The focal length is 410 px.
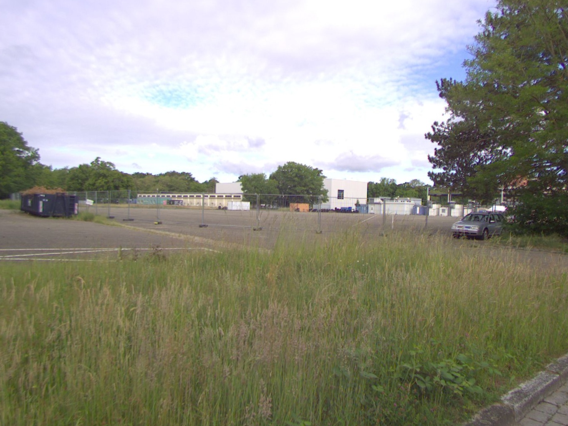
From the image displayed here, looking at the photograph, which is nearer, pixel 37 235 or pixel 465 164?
pixel 37 235

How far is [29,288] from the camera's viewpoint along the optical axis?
4.75 m

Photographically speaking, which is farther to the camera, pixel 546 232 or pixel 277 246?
pixel 546 232

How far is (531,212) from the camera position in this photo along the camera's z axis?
19315mm

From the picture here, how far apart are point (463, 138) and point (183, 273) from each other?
2522 cm

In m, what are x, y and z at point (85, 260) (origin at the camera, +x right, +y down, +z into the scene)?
(-3.20, 0.74, 6.71)

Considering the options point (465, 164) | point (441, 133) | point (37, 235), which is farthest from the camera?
point (465, 164)

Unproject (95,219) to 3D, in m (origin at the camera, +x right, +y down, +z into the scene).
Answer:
(-11.77, 0.42, 26.05)

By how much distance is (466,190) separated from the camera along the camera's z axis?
1051 inches

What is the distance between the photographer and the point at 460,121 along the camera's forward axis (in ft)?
74.6

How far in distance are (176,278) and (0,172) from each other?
3033 inches

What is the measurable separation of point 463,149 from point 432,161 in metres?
3.84

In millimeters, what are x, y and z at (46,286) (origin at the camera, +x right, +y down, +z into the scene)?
(-2782, 825, 4869)

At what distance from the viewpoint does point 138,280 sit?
16.6 feet

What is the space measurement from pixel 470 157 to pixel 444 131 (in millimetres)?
2523

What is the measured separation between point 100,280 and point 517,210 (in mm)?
20455

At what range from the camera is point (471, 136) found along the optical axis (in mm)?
26500

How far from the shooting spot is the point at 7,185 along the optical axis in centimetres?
6936

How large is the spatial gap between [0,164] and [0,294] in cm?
7382

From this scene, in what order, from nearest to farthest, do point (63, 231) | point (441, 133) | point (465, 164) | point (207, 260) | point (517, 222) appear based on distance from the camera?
point (207, 260), point (63, 231), point (517, 222), point (441, 133), point (465, 164)

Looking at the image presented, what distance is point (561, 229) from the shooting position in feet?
63.1

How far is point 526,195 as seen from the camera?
19.5 m

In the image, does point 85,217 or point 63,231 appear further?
point 85,217
